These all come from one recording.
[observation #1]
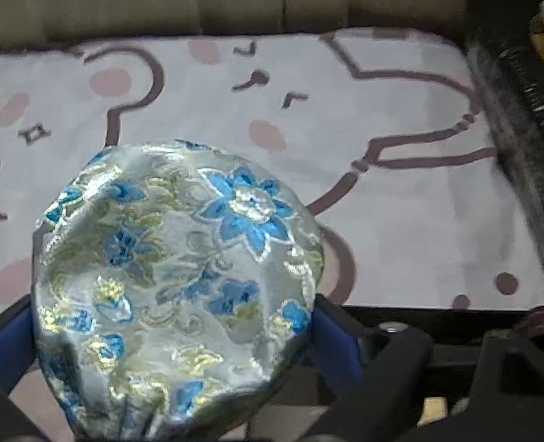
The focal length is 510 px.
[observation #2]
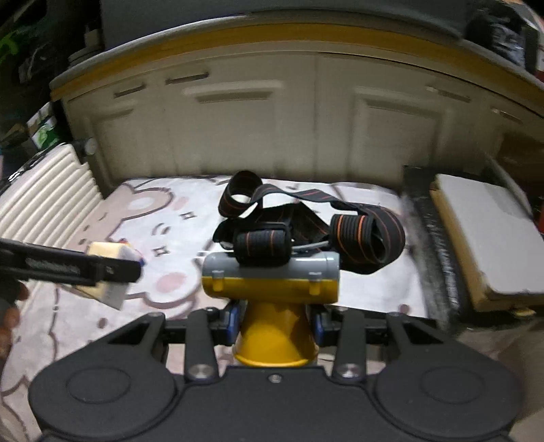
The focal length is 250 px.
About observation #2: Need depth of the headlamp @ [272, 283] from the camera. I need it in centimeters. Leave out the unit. 10.5
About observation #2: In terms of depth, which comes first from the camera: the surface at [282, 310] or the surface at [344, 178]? surface at [282, 310]
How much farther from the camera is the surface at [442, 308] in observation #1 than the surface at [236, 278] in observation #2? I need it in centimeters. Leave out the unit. 22.0
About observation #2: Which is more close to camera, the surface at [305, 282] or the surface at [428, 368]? surface at [428, 368]
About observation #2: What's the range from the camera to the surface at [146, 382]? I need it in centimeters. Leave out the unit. 4.6
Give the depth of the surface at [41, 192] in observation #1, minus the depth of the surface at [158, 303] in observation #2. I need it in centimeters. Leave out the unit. 5.6
